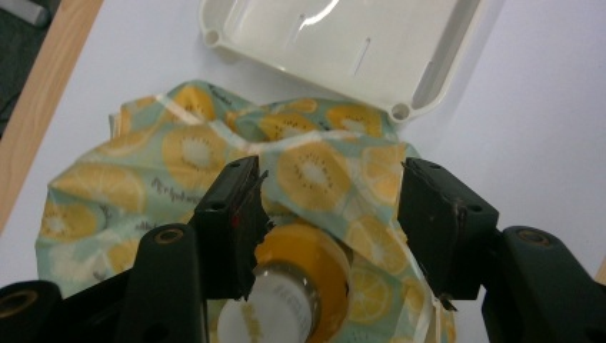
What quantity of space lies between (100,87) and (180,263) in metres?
0.327

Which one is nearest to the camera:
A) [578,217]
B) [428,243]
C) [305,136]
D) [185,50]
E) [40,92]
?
[428,243]

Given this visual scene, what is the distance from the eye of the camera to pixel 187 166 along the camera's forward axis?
0.649 feet

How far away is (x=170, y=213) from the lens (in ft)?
0.665

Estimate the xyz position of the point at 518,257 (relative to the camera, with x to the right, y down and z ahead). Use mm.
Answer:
(43, 17, 62)

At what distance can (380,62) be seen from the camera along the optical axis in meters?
0.261

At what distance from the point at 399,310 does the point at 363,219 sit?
7.4 cm

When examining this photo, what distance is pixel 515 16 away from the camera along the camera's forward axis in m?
0.247

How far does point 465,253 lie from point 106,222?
0.223m

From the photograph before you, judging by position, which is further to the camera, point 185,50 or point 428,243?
point 185,50

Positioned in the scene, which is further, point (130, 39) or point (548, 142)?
point (130, 39)

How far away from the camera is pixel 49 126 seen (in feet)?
1.050

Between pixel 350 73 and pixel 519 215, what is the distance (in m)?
0.175

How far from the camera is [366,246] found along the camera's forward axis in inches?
7.61

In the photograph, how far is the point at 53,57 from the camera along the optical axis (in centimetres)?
34.5

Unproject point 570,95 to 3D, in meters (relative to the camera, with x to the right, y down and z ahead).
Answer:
(0.207, -0.059, 0.237)

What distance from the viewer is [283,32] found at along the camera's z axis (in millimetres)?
276

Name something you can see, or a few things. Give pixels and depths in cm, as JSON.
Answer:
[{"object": "bag", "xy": [177, 150], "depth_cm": 19.7}, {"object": "tray", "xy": [400, 109], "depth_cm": 22.7}]
